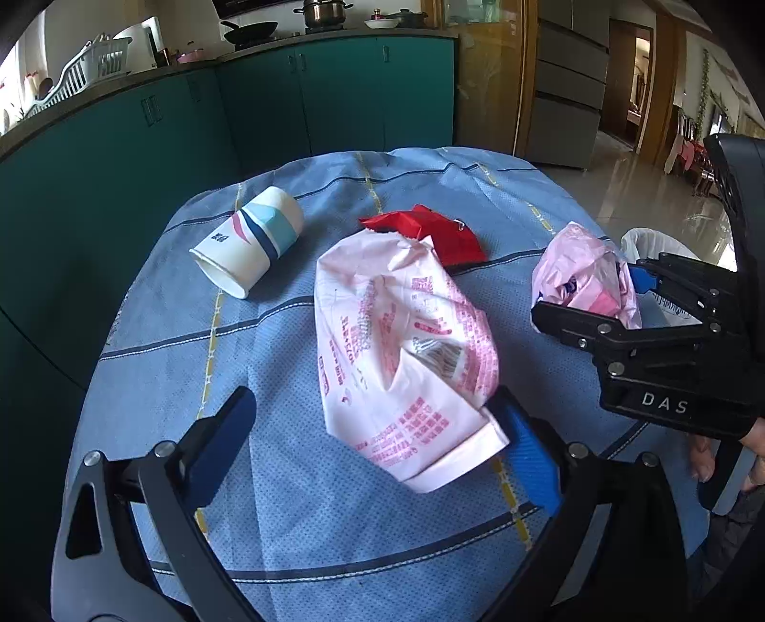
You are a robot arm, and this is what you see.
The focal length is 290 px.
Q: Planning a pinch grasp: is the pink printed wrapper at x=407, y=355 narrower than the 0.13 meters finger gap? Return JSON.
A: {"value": true}
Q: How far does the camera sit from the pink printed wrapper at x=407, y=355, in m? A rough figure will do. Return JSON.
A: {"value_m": 0.09}
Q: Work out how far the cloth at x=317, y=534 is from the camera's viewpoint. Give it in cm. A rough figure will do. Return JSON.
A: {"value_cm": 11}
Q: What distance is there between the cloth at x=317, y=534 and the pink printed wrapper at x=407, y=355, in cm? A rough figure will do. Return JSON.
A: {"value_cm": 10}
